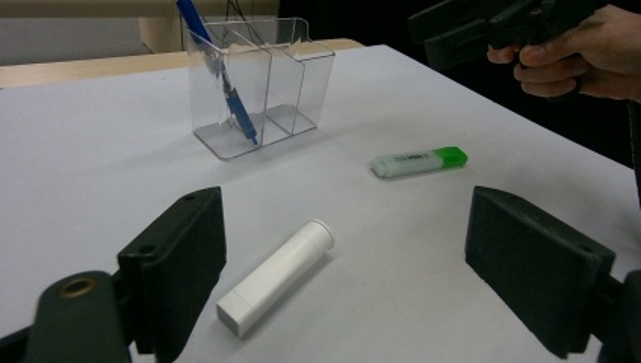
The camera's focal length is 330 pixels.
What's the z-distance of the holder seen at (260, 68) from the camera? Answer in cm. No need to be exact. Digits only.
26
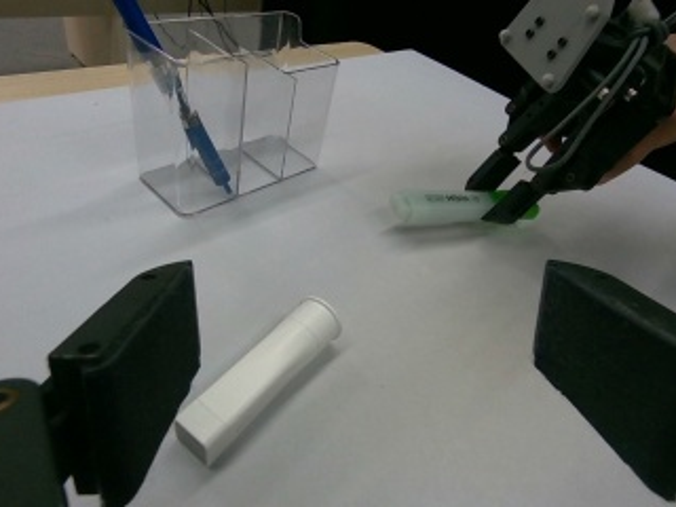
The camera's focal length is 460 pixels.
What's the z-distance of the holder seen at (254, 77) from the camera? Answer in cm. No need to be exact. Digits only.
27
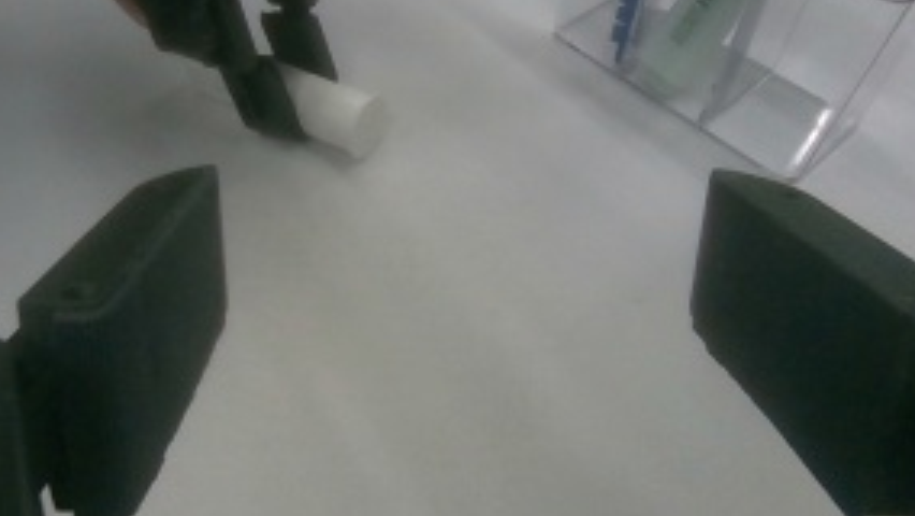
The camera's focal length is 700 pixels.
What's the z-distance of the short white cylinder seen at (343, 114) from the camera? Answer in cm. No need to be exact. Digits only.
27
